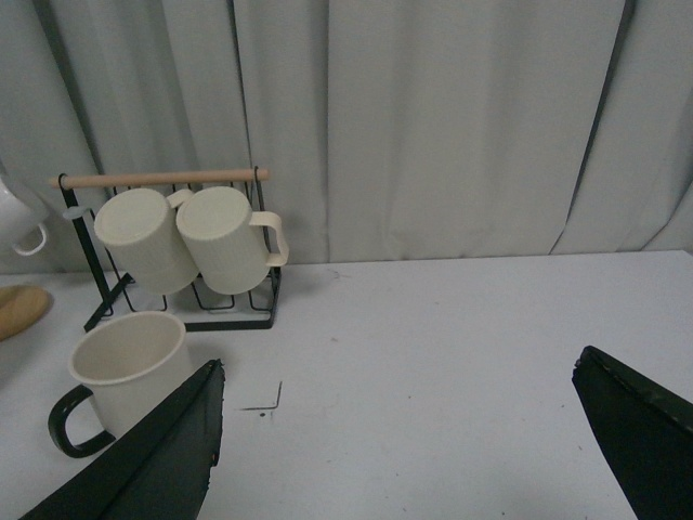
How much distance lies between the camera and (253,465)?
36.3 cm

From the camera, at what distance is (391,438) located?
15.09 inches

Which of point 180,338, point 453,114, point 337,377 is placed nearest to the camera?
point 180,338

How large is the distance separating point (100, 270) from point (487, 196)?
0.508 metres

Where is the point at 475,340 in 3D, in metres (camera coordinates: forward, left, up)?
(0.492, -0.147, -0.086)

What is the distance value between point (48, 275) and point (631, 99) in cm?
81.7

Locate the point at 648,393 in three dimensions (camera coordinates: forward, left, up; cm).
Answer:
(7.9, -5.6, -2.4)

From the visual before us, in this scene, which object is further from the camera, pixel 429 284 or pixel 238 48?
pixel 429 284

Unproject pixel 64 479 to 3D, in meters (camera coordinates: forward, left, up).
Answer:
(0.355, 0.235, -0.178)

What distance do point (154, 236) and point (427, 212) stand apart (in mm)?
350

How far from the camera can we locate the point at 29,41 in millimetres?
449

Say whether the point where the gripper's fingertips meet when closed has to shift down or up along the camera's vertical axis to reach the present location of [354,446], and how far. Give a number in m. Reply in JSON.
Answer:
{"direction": "down", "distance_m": 0.137}

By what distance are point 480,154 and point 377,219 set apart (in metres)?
0.157

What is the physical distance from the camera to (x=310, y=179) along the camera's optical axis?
553mm

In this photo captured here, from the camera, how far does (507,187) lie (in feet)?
1.877

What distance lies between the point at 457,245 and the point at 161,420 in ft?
1.949

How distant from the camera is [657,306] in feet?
1.767

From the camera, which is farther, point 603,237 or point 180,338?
point 603,237

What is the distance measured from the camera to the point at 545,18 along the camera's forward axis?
17.83 inches

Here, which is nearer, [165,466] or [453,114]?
[165,466]

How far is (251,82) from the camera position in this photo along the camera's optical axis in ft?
1.544

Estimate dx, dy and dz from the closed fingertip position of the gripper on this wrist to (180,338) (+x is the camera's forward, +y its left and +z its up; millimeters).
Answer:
(258, 147, -39)

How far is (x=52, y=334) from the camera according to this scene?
522 millimetres

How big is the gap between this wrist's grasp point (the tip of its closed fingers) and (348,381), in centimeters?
35.5

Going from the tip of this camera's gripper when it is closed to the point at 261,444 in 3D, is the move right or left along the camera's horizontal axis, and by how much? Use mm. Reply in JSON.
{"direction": "left", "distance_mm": 84}

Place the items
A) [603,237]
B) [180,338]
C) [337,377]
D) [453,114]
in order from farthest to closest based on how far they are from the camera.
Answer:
[603,237], [453,114], [337,377], [180,338]

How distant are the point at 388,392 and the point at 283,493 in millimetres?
137
